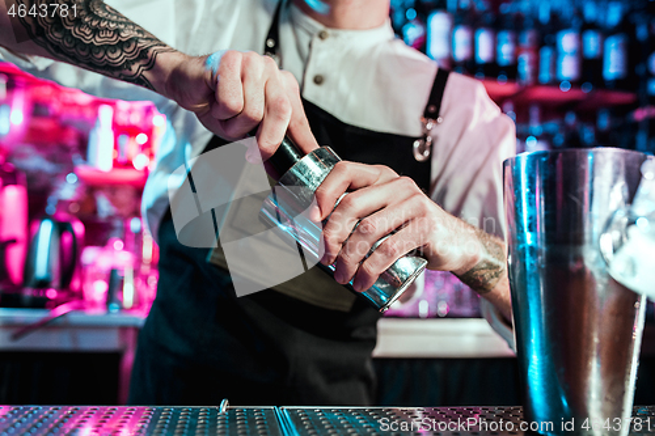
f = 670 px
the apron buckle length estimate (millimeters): 50
